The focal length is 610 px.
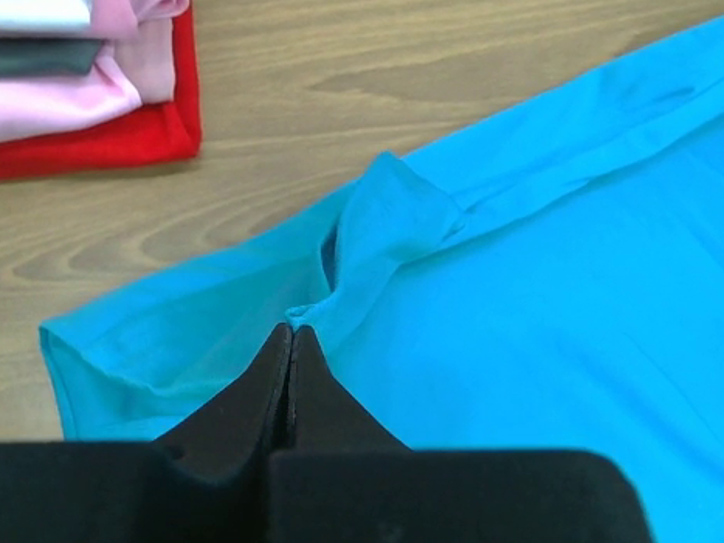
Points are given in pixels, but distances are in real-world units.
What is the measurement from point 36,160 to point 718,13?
0.42 meters

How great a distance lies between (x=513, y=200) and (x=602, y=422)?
125 mm

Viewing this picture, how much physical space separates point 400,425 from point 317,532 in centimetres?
28.5

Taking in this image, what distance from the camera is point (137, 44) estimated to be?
28.1 centimetres

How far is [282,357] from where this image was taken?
119 mm

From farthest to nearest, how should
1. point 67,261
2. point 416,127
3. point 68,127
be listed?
point 416,127, point 67,261, point 68,127

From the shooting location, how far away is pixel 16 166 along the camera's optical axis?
0.28 metres

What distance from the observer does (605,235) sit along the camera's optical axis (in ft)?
1.14

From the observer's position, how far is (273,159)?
326 mm

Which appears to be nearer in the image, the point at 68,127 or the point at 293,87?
the point at 68,127

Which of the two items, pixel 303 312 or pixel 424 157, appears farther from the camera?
pixel 424 157

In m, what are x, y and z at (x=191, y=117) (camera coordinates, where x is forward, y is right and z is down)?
(0.312, -0.090, -0.081)

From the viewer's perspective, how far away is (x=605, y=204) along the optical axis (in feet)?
1.15

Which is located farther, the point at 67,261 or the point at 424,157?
the point at 424,157

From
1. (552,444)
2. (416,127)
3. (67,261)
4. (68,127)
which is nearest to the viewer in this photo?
(68,127)

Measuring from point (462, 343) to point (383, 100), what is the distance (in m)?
0.14

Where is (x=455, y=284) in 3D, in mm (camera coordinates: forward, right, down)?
(326, 49, 7)

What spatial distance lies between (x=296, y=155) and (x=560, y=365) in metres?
0.18

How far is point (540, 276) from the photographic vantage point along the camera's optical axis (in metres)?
0.34

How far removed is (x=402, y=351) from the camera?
31.5 cm

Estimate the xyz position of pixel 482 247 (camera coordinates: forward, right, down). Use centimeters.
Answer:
(33.2, 6.4, -1.3)

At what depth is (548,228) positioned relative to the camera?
13.43 inches

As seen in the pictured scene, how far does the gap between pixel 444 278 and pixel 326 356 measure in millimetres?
75
